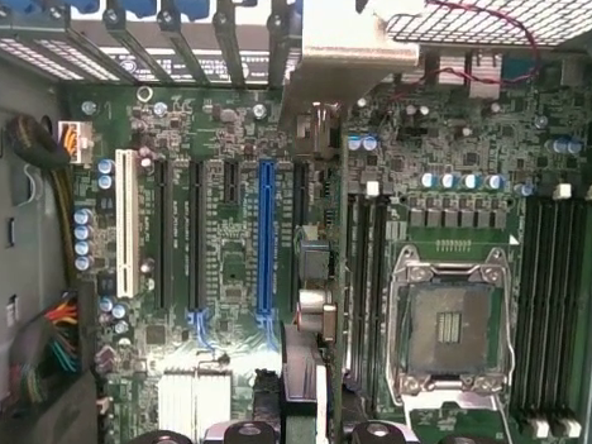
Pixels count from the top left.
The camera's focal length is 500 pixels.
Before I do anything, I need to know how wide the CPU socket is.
7.7 cm
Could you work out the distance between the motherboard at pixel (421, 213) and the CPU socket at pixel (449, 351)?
8.9 cm
